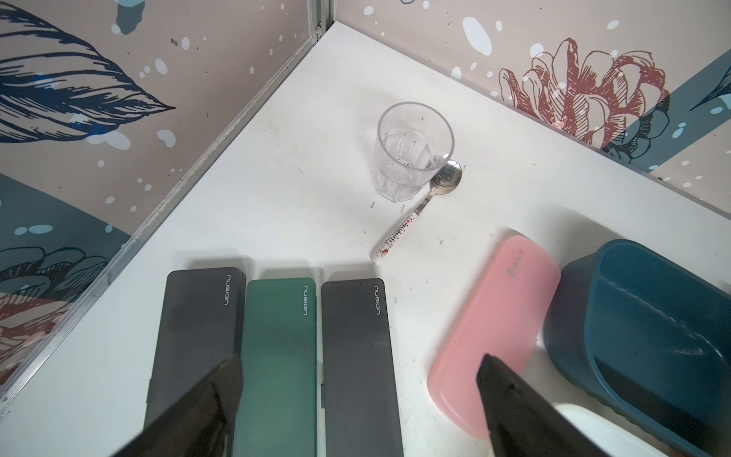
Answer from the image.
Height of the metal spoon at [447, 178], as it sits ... 3 centimeters
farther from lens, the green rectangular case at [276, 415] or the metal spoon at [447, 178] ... the metal spoon
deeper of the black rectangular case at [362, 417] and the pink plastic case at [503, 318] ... the pink plastic case
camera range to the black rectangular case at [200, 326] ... 24 centimeters
